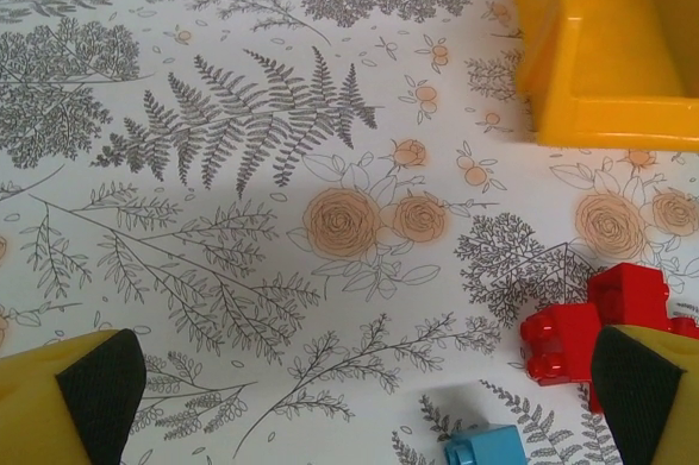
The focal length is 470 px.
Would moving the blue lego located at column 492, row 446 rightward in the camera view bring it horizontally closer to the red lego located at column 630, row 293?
yes
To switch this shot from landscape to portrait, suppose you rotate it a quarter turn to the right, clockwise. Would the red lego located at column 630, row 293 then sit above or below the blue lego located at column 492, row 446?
below
